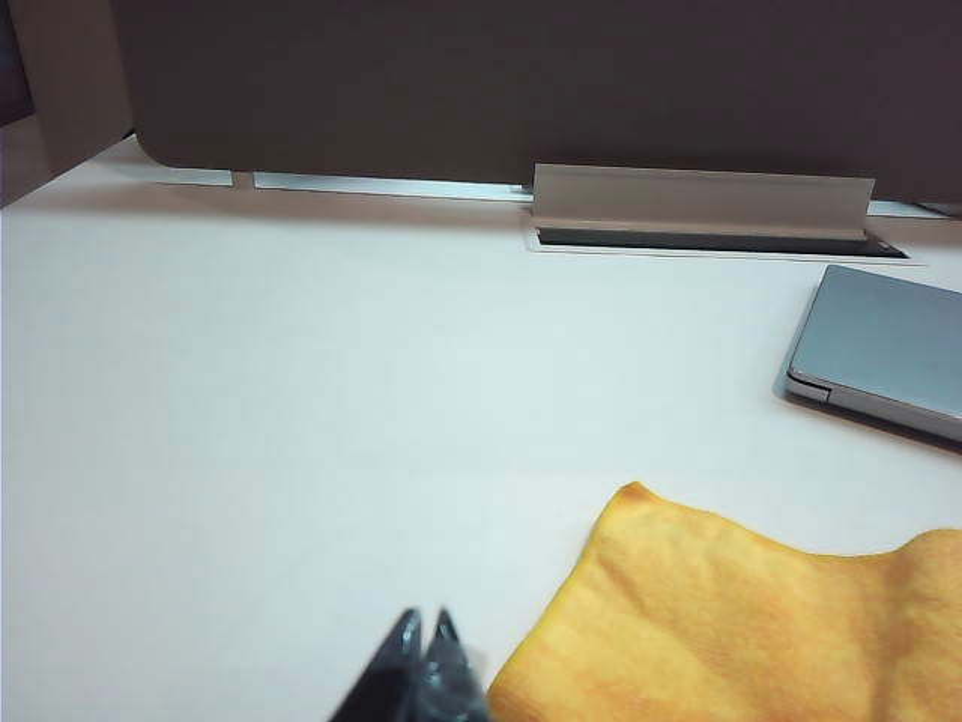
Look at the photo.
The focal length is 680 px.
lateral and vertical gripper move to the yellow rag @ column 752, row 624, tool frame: Right by 4.2 inches / down by 5.4 inches.
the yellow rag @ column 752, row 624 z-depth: 10.4 inches.
